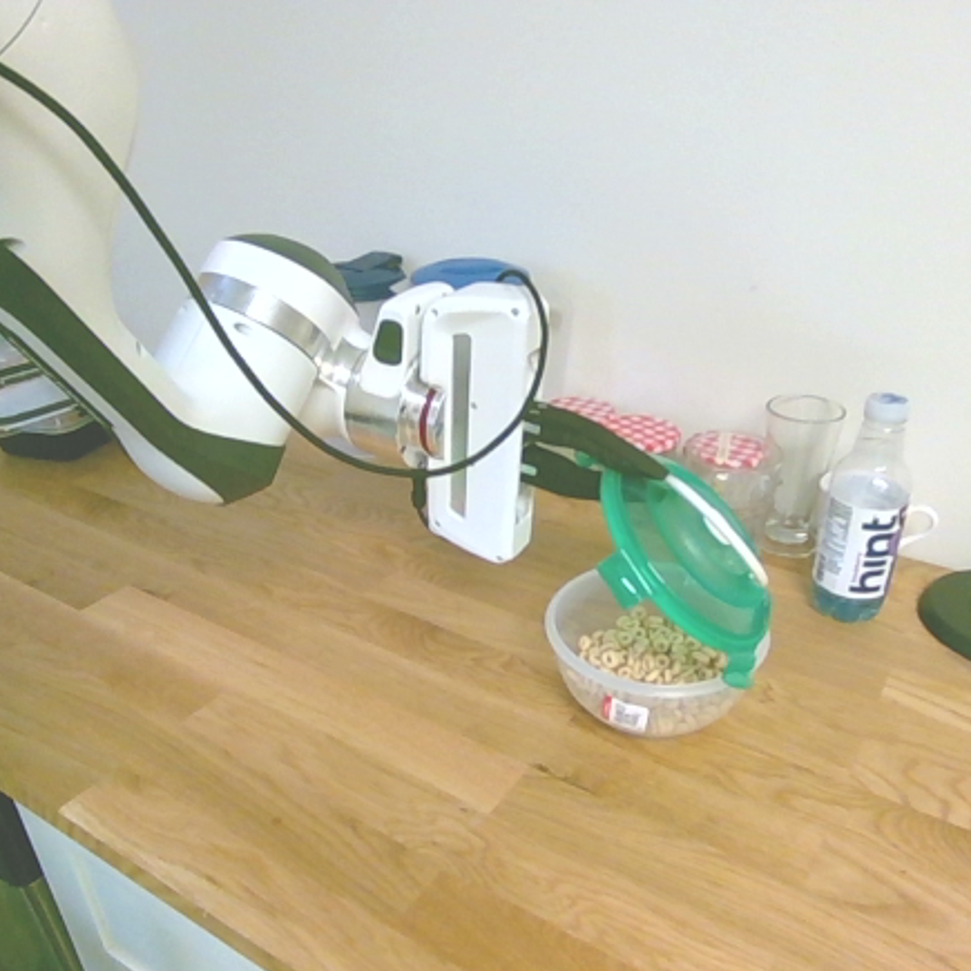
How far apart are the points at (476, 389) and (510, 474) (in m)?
0.06
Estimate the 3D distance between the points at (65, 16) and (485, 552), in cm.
40.5
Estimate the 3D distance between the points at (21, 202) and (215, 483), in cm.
20.3
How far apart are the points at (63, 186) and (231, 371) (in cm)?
16.8
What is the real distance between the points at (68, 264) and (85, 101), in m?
0.07
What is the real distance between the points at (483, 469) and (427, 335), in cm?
10.0
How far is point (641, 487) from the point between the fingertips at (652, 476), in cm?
1.2
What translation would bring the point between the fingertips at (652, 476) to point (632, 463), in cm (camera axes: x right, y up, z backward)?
-1.4, 0.8, 1.1
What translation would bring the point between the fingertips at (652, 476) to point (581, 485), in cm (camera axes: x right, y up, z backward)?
-4.6, -0.5, -1.6
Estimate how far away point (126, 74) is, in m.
0.38
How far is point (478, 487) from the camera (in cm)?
62.2
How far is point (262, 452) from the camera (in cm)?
55.1
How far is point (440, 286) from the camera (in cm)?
59.7
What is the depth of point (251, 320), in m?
0.54
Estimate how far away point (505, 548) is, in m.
0.64
